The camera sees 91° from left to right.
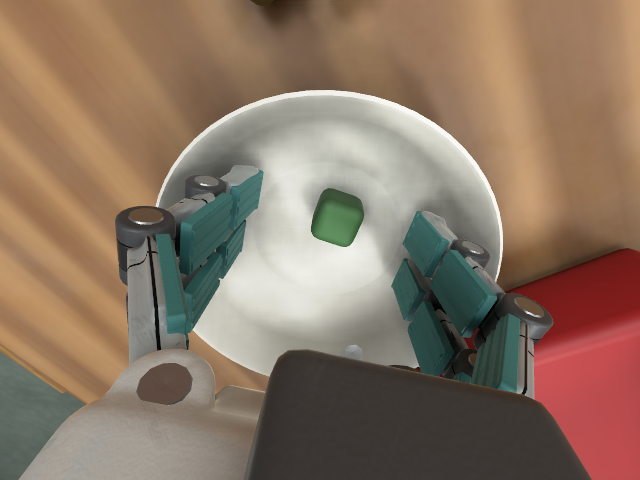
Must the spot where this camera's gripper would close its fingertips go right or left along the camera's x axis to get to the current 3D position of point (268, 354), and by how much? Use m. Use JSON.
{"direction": "left", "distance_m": 0.034}

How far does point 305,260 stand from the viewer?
0.593 feet

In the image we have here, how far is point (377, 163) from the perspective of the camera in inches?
5.82

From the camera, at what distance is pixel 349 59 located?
5.39 inches

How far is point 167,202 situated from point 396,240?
114mm

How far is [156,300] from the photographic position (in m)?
0.06

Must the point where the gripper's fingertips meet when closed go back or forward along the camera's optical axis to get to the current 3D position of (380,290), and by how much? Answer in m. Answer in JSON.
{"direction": "forward", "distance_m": 0.035}

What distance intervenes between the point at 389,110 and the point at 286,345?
0.14 m

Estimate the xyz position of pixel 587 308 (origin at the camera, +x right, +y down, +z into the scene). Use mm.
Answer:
(131, 34, 154)

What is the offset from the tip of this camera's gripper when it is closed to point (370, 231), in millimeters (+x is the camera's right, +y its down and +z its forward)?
(23, -7, 20)

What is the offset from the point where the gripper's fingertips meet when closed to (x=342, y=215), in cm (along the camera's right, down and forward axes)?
(0.6, -1.3, -0.8)

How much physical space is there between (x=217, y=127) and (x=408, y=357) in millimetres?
143

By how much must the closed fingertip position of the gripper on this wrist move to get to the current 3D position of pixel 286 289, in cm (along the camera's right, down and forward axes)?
(-2.5, 2.8, 4.0)

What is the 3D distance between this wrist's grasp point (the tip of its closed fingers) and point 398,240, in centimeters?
4.4

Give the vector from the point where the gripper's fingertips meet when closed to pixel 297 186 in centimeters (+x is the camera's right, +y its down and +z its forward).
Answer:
(-1.6, -2.9, 0.9)

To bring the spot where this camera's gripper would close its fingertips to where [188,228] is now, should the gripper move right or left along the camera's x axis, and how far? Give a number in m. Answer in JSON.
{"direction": "left", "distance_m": 0.043}

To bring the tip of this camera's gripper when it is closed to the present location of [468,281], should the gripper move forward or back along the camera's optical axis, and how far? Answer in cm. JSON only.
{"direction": "back", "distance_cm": 4.2}

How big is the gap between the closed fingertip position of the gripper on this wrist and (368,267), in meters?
0.04

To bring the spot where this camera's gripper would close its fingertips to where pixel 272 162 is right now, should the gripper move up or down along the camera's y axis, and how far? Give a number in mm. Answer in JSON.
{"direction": "up", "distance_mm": 39}

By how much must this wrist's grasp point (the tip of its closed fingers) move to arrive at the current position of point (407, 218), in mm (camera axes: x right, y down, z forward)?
(41, -13, 13)
